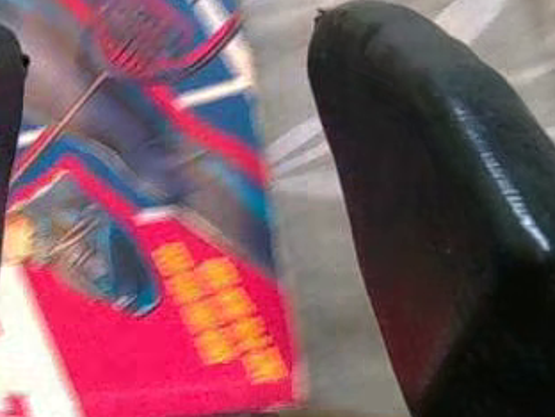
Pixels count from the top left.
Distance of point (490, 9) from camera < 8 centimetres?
no
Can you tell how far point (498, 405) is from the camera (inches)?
Point (498, 405) sits about 2.7 inches away.
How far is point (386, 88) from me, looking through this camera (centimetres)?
Depth: 7.7 centimetres.
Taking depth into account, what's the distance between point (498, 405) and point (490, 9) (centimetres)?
My estimate is 12.8 centimetres.
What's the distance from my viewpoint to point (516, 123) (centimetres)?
About 6.8 centimetres.
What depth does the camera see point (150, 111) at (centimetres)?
Around 16.4 centimetres.
